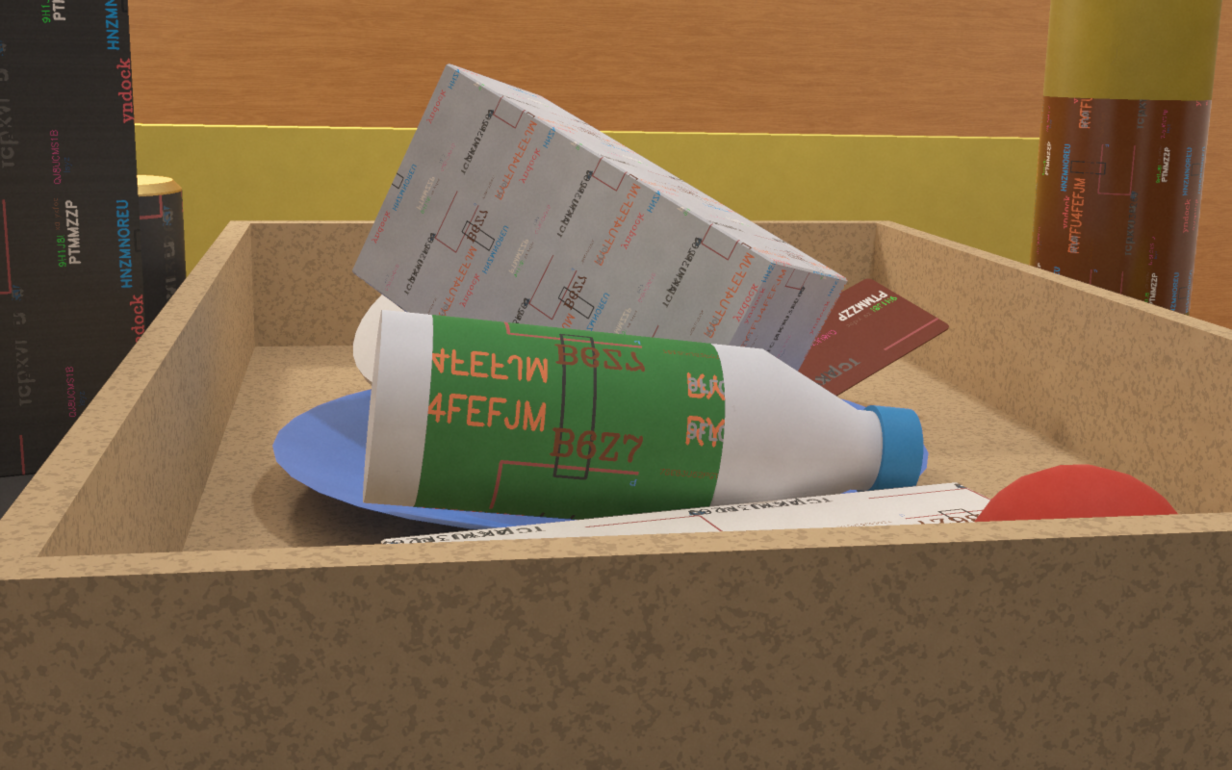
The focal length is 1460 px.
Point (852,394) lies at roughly 75.9 cm from the camera.
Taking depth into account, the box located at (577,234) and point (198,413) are 16.2 cm apart.
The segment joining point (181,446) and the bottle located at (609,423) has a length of 16.8 cm.
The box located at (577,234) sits 54.0 cm from the camera.
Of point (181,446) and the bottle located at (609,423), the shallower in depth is the bottle located at (609,423).
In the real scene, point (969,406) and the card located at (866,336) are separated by 8.3 cm, point to point.
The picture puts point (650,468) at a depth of 43.3 cm.
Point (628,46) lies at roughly 386.4 cm from the camera.
